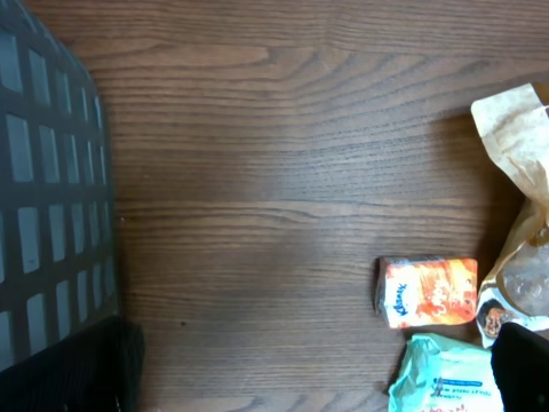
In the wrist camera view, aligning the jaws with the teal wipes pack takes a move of 10 centimeters right and 18 centimeters down.
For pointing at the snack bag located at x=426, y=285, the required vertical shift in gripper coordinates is down.
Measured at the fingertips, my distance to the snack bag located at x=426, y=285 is 22 centimeters.
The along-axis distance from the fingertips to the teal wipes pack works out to 13 centimeters.
